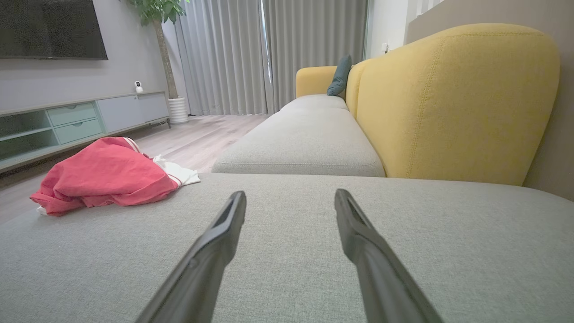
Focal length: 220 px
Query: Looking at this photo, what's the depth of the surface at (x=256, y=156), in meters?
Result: 0.709 m
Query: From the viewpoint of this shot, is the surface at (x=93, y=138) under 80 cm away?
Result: no
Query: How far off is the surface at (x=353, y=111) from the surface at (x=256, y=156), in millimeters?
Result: 1181 mm
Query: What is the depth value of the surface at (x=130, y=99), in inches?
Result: 94.5 in
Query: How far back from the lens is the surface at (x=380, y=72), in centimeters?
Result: 88.6 cm
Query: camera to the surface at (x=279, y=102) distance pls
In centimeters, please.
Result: 379.0 cm
